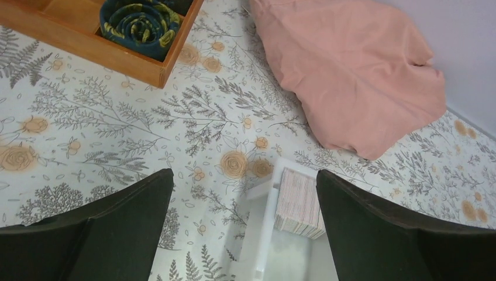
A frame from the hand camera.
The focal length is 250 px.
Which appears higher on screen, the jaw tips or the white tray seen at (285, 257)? The jaw tips.
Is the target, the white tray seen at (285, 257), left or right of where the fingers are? Right.
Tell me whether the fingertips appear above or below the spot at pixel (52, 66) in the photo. Below.
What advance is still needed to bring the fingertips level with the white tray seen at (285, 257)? 15 millimeters.
